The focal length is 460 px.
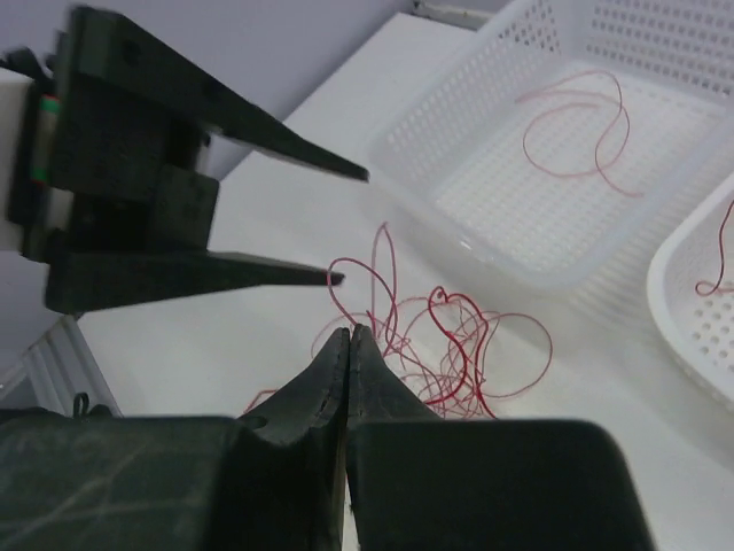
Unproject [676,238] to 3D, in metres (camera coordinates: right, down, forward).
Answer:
(0.220, -0.029, 0.322)

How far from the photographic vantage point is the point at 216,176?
0.68 m

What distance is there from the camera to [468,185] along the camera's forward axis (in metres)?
0.50

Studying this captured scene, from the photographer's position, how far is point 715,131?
32.7 centimetres

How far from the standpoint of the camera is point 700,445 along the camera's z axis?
32.5 centimetres

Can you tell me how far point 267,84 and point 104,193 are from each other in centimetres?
57.3

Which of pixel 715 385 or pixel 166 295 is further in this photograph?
pixel 715 385

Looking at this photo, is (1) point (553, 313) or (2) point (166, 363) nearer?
(1) point (553, 313)

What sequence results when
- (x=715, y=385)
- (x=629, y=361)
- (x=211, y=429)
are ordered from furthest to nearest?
(x=629, y=361), (x=715, y=385), (x=211, y=429)

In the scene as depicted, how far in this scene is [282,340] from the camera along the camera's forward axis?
1.630ft

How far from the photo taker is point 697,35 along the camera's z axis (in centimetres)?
43.9

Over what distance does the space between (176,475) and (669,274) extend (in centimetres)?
36.8

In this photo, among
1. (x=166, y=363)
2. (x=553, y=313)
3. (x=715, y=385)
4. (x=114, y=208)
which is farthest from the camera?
(x=166, y=363)

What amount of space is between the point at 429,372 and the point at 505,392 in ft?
0.23

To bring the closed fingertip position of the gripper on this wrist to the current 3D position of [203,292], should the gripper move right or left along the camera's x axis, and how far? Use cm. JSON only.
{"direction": "left", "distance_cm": 6.5}

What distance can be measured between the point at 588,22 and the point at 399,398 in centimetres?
58.5

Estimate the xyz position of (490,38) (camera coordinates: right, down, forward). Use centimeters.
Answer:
(12.7, -25.1, 47.0)

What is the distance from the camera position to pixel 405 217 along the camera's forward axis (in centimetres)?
51.7

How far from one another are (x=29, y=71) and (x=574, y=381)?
1.294ft

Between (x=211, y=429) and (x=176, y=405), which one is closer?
(x=211, y=429)

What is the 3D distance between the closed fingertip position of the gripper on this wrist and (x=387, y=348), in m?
0.30

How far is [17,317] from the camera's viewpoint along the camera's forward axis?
2.055ft

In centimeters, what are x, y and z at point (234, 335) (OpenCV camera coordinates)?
(-15.6, 6.6, 52.5)

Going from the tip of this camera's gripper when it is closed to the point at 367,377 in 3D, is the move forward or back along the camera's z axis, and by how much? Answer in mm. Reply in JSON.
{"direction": "back", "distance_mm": 51}

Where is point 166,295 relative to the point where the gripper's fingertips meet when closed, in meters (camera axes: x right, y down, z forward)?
(-0.078, -0.012, 0.036)

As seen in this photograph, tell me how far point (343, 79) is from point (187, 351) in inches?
17.60

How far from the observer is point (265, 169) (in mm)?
645
